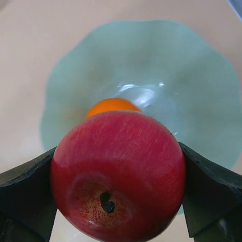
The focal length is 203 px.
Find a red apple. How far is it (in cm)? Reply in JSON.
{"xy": [118, 174], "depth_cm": 8.6}
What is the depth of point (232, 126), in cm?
24.1
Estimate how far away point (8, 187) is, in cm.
7.5
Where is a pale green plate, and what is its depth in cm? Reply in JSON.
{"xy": [203, 85], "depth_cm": 23.9}
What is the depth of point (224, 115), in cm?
24.2
